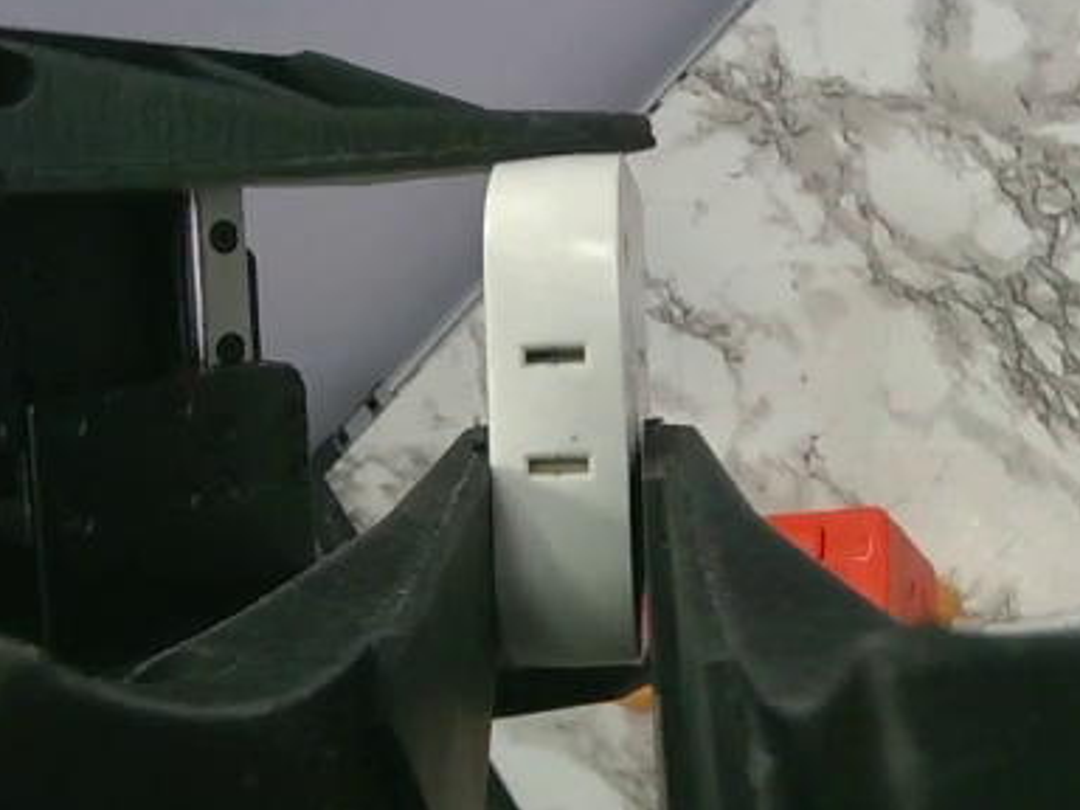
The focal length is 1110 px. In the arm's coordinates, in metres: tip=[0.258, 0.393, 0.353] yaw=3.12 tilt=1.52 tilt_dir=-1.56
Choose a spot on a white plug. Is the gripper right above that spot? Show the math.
White plug: at (566, 217)
Where the gripper would land: (584, 453)
Error right in the image ~ 0.016 m
Error up in the image ~ 0.013 m
Image right, in the arm's axes = (cos(yaw), sin(yaw)) = (cos(3.12), sin(3.12)) = (-1.000, 0.022)
Image up, in the arm's axes = (-sin(yaw), cos(yaw)) = (-0.022, -1.000)
Move = error right * image right + error up * image up = 0.016 * (-1.000, 0.022) + 0.013 * (-0.022, -1.000) = (-0.016, -0.013) m
Goal = tip + move = (0.258, 0.393) + (-0.016, -0.013) = (0.242, 0.380) m
Length of the move = sqrt((-0.016)**2 + (-0.013)**2) = 0.021 m
Lined up (within 0.02 m)? 0.021 >= 0.02, so no
